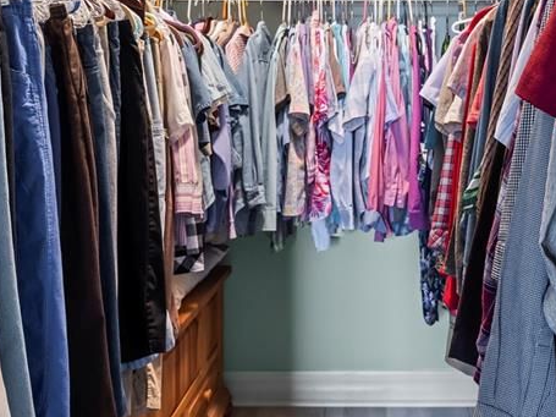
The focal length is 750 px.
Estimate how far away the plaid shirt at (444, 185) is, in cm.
220.1
